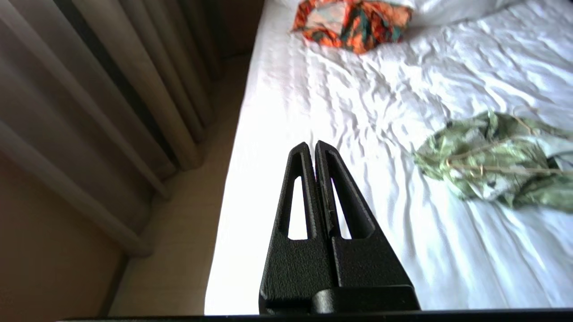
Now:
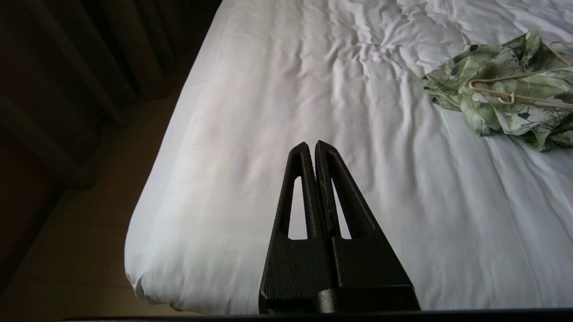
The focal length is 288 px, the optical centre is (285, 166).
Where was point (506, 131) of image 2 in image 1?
[481, 197]
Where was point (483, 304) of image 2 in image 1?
out of view
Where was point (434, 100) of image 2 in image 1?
[423, 172]
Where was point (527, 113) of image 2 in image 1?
[494, 182]
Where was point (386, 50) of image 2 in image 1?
[381, 130]
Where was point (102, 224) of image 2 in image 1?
[162, 288]
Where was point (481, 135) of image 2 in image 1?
[463, 200]
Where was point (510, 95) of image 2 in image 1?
[480, 167]
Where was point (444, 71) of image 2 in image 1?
[429, 145]
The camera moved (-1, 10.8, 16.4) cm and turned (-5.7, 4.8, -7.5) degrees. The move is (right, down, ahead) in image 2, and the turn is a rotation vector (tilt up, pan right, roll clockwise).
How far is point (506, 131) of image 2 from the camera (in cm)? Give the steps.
Same point in image 1: (481, 197)
Lens distortion: small
Without the rotation = (481, 197) rotated by (5.7, -4.8, 7.5) degrees = (442, 190)
Shift in x = 442 - 506 = -64 px
Pixels from centre = 442 - 285 = 157 px
Depth = (focal length · move right - pixels from centre · move ahead) / shift = (288 · (-1) - 157 · 16.4) / (-64) = (-288 - 2574.8) / (-64) = -2862.8 / (-64) = 44.7 cm
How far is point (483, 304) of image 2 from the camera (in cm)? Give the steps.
Same point in image 1: out of view, so can't triangulate
Depth by eye ≈ 34.3 cm
